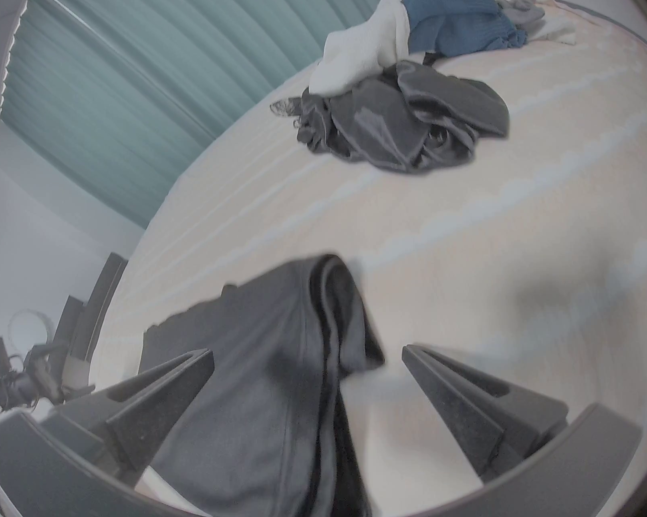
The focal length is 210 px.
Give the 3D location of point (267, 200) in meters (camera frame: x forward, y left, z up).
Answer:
(0.253, 0.072, 0.074)

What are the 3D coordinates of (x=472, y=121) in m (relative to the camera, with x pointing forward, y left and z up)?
(0.115, -0.111, 0.097)

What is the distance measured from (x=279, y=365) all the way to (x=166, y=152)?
1980mm

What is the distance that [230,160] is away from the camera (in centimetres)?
49.2

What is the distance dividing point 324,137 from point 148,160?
199.7 centimetres

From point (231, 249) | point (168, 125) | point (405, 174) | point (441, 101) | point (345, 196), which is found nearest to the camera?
point (441, 101)

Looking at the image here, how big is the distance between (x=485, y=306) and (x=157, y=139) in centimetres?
202.8

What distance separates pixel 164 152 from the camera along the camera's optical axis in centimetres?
130.2

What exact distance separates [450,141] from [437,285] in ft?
0.343

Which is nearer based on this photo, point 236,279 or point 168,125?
point 236,279

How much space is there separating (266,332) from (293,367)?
3.3 cm

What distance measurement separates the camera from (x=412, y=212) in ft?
0.445

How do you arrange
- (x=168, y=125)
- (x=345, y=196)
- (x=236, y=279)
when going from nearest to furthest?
(x=345, y=196), (x=236, y=279), (x=168, y=125)

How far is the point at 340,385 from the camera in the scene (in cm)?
10.7

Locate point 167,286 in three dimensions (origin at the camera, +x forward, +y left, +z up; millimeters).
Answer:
(319, 285, -55)

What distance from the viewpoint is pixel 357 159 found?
0.612 feet

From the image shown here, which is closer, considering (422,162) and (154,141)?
(422,162)

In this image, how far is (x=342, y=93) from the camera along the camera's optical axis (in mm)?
206

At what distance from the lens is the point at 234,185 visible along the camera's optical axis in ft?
1.166

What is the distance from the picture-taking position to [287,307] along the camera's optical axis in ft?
0.431

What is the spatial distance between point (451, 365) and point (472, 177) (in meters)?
0.120

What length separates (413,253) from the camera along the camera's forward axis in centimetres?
12.2
